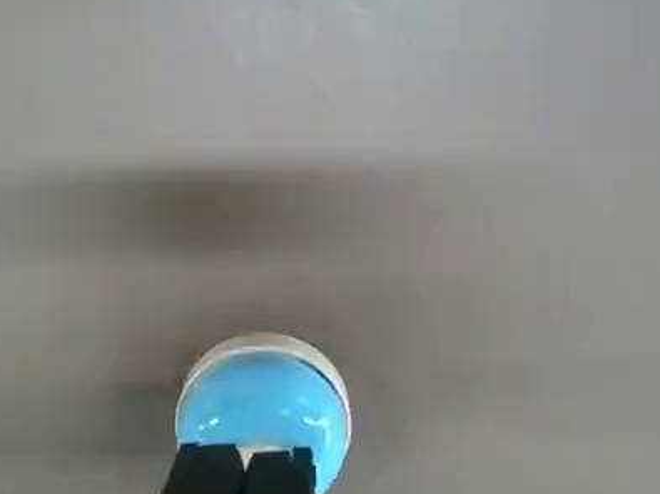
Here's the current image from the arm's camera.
Find the bell dome. Give the pixel, then the depth in inches. If something is missing from the image, reply N/A. Answer: (263,406), 8.0 in
How far back from the lens is the surface at (137,366)? Answer: around 8.9 in
depth from camera for the surface at (503,5) Answer: around 8.3 in
